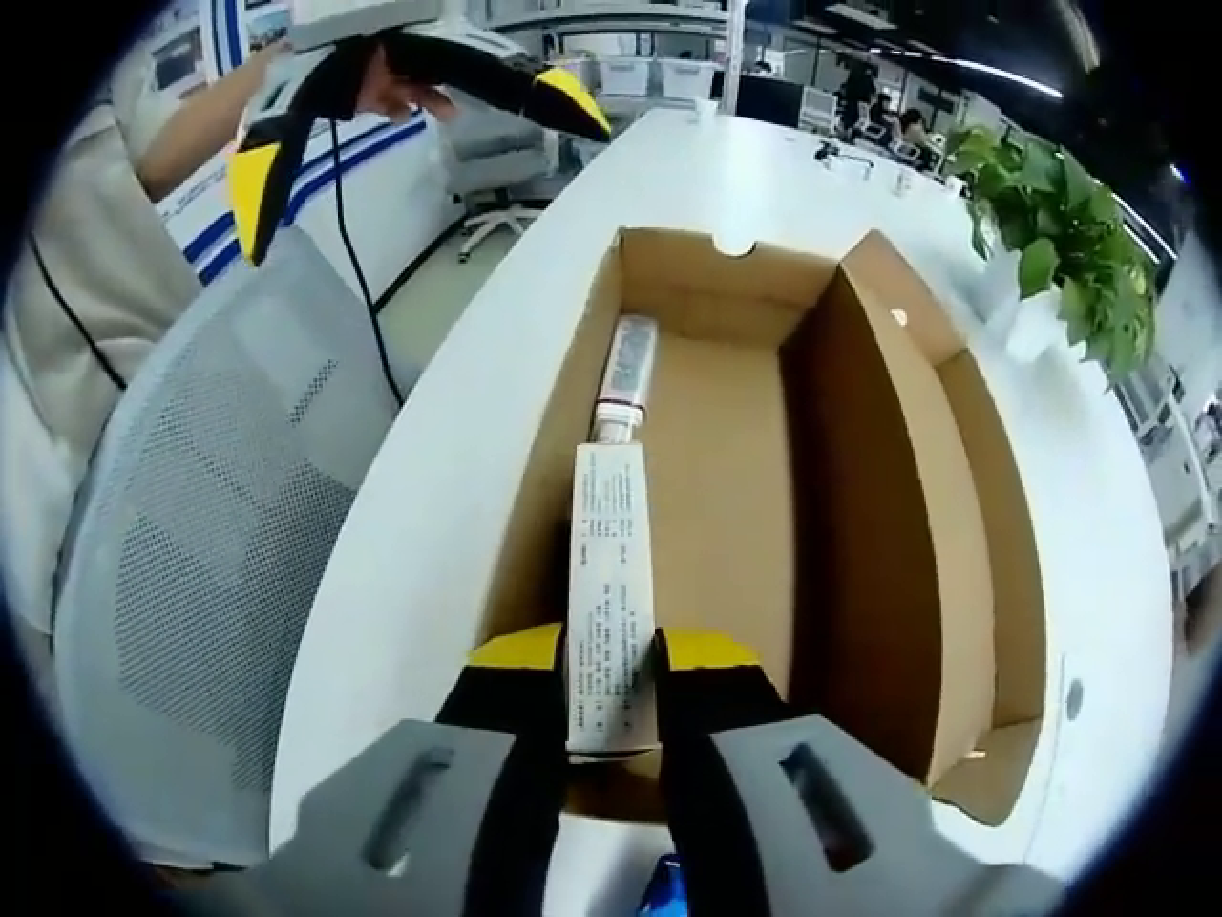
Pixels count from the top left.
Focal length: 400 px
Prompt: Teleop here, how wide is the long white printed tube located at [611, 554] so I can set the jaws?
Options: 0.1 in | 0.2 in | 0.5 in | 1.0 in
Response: 1.0 in

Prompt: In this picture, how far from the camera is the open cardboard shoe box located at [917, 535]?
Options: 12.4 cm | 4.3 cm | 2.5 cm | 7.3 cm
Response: 12.4 cm

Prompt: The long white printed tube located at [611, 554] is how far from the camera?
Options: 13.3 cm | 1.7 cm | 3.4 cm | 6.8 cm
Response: 13.3 cm

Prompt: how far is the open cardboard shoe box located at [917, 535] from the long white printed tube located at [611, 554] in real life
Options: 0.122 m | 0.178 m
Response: 0.122 m

